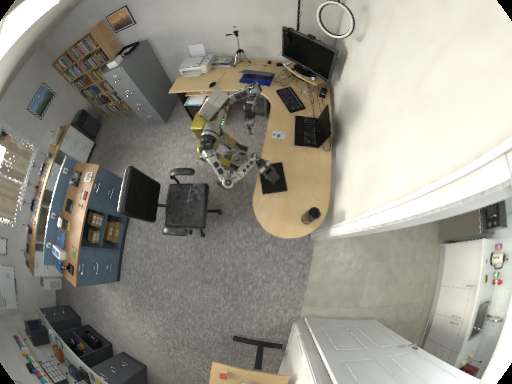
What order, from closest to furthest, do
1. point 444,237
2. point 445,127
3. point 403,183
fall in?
point 445,127 < point 403,183 < point 444,237

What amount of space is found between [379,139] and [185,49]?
2538 millimetres

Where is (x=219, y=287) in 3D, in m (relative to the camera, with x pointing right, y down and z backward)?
(-0.429, 1.123, -1.957)

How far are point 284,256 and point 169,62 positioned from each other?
122.34 inches

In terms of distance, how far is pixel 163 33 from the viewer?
156.1 centimetres

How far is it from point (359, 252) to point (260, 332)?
1.527 meters

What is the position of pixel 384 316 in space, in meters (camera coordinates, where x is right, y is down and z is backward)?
(1.685, 1.632, -1.628)

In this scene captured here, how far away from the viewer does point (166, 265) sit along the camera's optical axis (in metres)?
2.070

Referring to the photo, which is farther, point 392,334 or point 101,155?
point 101,155

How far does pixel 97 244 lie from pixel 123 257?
493 millimetres

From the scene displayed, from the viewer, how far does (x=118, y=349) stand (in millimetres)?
1675

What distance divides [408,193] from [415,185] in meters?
0.045

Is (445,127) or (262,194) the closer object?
(445,127)

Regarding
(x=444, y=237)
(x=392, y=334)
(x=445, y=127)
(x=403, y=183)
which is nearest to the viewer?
(x=445, y=127)

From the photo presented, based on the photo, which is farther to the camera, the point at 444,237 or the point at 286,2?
the point at 444,237

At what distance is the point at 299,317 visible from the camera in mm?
1779

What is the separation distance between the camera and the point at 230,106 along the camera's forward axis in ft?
8.747

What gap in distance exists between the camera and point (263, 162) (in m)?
1.348

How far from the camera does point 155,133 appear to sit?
267.0 cm

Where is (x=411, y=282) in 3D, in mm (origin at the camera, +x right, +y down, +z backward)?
(2143, 1247, -1701)

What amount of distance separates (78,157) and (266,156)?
12.121 feet

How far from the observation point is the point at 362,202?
86.5cm

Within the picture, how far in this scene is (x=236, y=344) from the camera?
67.92 inches
